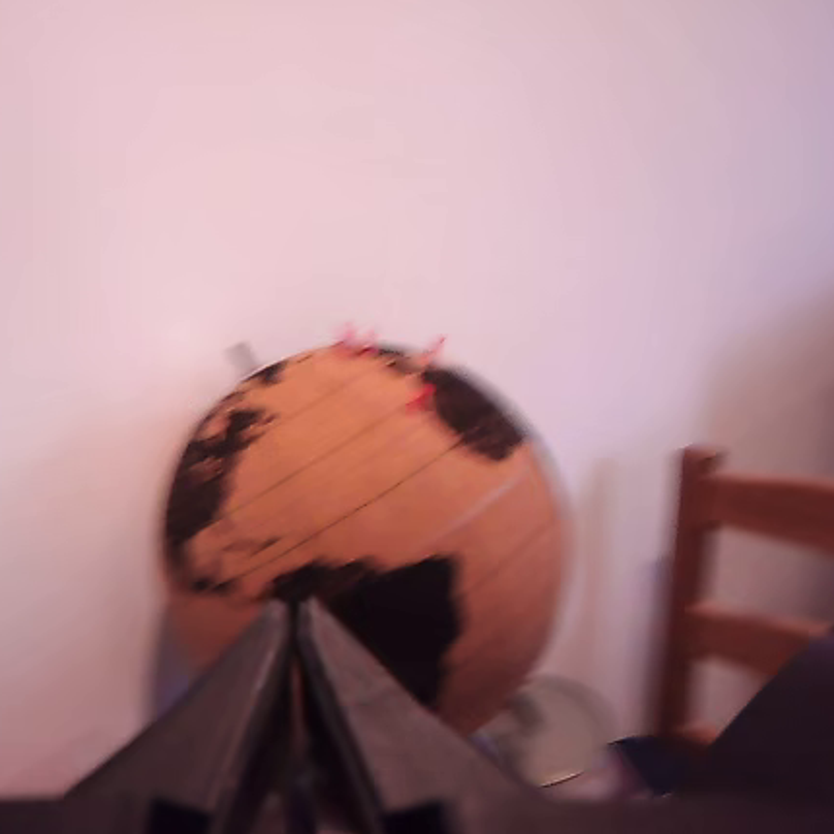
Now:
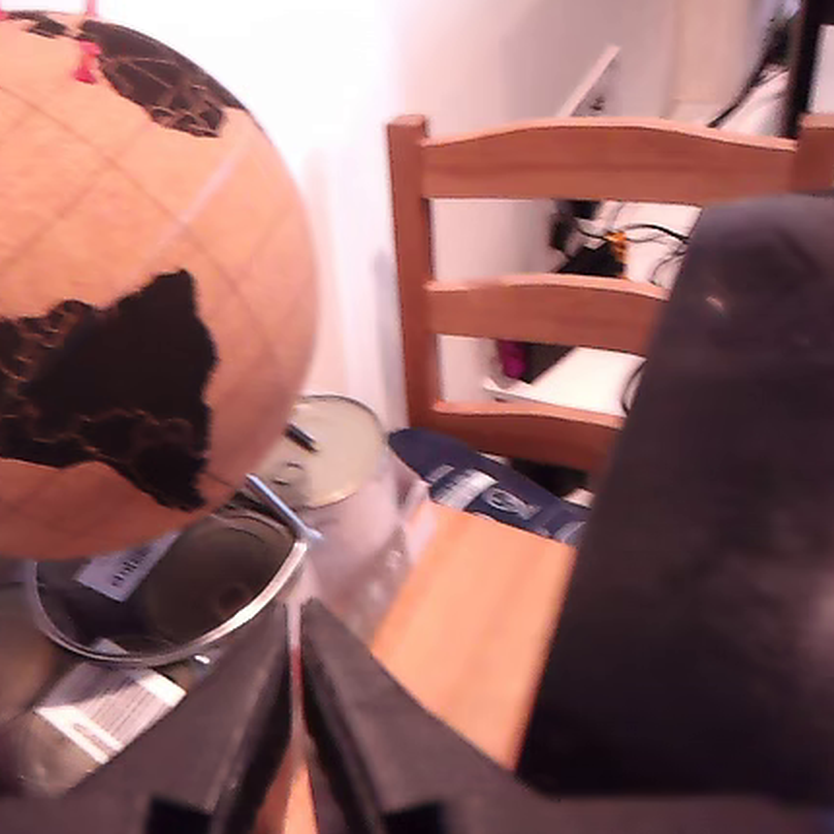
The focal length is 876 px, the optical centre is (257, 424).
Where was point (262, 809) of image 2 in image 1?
on the gripper
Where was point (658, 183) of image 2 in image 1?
out of view
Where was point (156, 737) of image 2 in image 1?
on the gripper
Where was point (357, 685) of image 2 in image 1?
on the gripper
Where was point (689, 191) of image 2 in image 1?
out of view
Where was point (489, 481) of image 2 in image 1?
hidden
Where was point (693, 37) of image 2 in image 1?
out of view
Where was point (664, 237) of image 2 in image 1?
out of view
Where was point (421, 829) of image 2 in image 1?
on the gripper
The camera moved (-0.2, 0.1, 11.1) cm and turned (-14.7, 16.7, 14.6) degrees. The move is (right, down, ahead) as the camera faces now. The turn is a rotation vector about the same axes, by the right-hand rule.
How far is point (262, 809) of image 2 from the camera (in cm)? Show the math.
Match in image 1: it moves with the camera, so can't triangulate
Depth by eye ≈ 10.0 cm
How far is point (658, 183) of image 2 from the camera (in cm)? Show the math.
Match in image 1: out of view, so can't triangulate
Depth by eye ≈ 63.2 cm
